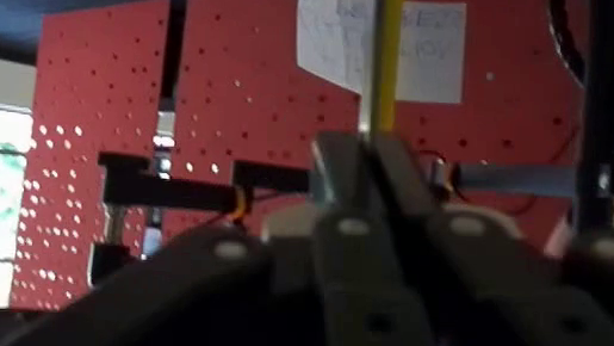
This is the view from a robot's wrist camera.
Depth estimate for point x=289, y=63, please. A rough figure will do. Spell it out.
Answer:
Three hundred ninety-nine centimetres
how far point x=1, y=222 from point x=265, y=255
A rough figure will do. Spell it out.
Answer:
Seven hundred two centimetres
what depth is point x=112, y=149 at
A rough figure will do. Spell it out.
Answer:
Four hundred forty-eight centimetres
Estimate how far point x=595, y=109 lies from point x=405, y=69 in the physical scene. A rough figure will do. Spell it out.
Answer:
One hundred one centimetres
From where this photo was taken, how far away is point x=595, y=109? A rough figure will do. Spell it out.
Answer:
Seventy centimetres
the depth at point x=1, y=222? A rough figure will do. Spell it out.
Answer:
Six hundred seventy-one centimetres
